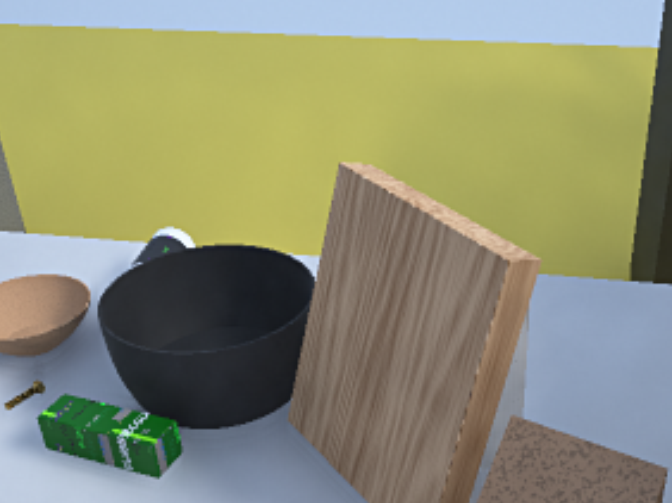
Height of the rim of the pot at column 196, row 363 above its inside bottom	7.2 centimetres
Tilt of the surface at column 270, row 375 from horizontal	82°
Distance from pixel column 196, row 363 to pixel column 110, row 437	7.7 centimetres
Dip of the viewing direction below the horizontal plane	27°
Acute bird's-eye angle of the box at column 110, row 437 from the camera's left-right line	25°
